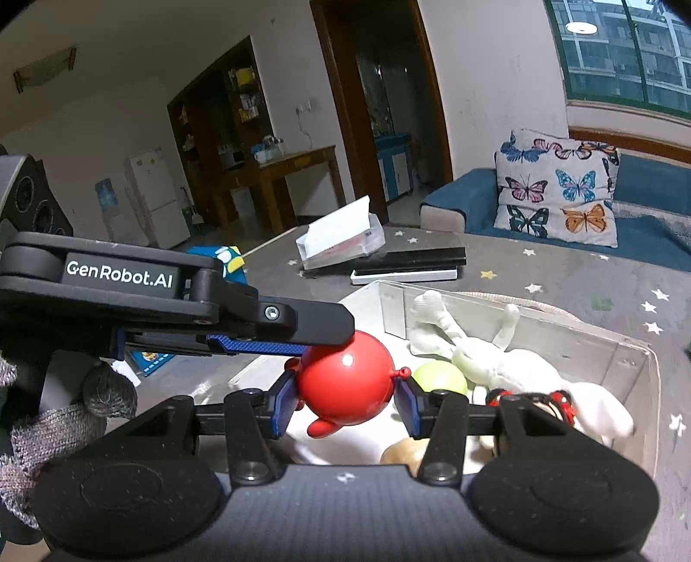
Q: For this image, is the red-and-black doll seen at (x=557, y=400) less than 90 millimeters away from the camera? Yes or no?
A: No
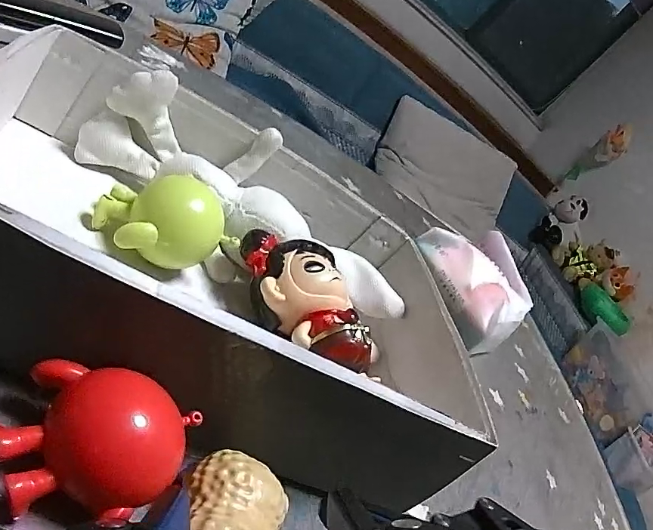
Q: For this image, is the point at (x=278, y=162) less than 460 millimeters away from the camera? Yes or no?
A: Yes
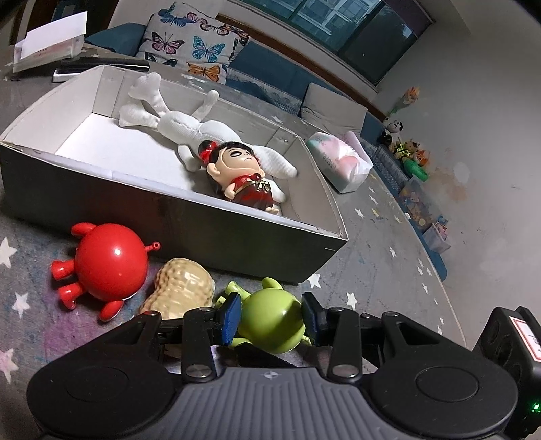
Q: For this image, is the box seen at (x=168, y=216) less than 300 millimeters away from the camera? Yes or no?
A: Yes
